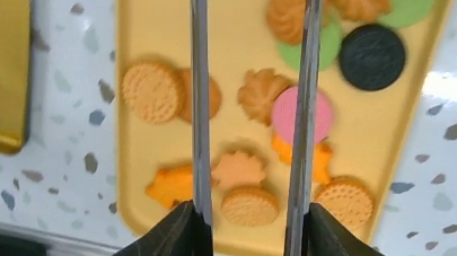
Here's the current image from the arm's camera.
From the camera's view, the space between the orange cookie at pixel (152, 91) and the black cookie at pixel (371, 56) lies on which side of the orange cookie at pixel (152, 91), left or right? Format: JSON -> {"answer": "right"}
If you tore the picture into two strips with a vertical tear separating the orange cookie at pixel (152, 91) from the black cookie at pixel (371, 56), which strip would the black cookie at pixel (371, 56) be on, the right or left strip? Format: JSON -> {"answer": "right"}
